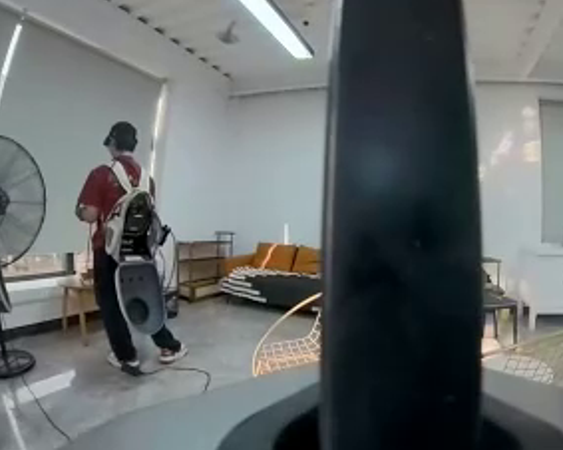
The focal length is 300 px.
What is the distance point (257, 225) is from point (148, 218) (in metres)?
2.214

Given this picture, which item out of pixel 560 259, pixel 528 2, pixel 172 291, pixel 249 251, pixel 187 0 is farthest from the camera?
pixel 249 251

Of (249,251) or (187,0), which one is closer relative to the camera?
(187,0)

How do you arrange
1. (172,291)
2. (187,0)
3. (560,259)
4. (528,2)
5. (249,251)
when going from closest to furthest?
1. (528,2)
2. (560,259)
3. (187,0)
4. (172,291)
5. (249,251)

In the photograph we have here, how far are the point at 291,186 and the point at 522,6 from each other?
3248 mm

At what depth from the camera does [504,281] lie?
2.616 m

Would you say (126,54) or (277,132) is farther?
(277,132)

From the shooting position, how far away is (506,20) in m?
1.805

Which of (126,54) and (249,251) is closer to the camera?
(126,54)

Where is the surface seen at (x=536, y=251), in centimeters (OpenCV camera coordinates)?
(237.8, 31.5, 218.4)

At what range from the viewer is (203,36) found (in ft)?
10.447

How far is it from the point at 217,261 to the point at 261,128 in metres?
1.928

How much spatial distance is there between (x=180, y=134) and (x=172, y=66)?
829 mm

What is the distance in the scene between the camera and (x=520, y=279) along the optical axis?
2493 mm

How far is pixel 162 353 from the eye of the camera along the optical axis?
231.1 centimetres

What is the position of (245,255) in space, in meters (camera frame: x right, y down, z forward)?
(-0.454, 0.388, 3.948)

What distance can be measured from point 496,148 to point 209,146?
3680mm

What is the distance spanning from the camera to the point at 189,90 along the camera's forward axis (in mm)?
3834

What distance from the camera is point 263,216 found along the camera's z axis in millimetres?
4146

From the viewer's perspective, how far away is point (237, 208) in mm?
4319

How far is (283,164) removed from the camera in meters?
4.012

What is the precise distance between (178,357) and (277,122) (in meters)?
3.051

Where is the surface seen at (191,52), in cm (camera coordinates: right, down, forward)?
(-124.8, -212.8, 363.5)
